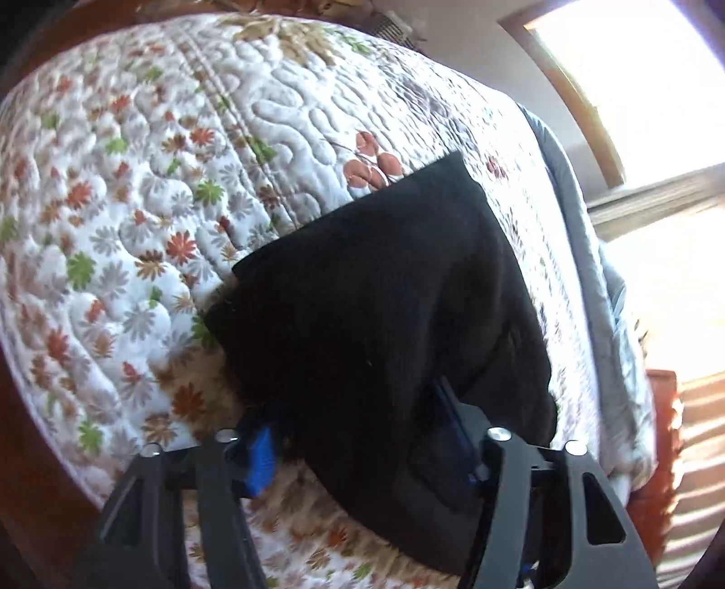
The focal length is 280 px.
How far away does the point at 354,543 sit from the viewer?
11.0cm

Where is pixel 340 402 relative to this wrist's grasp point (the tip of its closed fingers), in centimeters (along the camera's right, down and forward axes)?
(-0.8, -0.1, -3.3)

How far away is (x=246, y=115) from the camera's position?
11.5 centimetres

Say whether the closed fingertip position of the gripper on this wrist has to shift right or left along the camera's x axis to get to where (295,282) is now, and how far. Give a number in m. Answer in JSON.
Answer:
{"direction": "left", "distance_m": 0.023}

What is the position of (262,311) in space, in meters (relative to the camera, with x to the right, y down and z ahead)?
(-0.037, 0.001, 0.098)

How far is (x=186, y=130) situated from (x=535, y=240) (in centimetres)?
52.8

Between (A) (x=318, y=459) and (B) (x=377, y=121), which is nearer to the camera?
(A) (x=318, y=459)

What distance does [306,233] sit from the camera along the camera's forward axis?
10.9 cm

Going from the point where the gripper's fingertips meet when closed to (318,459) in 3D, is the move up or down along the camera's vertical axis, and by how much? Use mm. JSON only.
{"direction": "down", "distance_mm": 26}

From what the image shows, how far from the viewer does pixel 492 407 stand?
0.14 metres

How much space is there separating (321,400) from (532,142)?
1294mm

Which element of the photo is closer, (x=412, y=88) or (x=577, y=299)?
(x=412, y=88)

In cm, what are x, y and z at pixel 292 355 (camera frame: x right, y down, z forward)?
(-2.5, 1.7, 9.6)

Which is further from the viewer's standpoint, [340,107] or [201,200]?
[340,107]

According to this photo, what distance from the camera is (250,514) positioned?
8.5 cm

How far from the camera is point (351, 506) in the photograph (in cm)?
10.8

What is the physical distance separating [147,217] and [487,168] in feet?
1.35

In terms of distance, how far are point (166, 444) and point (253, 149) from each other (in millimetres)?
138

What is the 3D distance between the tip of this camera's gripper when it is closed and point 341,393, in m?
0.03

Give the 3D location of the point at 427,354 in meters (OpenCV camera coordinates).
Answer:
(0.026, 0.018, 0.109)

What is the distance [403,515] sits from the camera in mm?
102

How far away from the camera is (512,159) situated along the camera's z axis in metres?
0.55

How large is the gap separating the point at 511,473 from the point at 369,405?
5.6 cm

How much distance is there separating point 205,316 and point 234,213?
48mm

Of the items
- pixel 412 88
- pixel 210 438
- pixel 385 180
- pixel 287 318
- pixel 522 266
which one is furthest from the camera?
pixel 522 266

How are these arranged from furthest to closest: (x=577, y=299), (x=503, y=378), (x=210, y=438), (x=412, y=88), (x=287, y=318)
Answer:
1. (x=577, y=299)
2. (x=412, y=88)
3. (x=503, y=378)
4. (x=287, y=318)
5. (x=210, y=438)

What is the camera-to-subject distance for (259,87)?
12.1cm
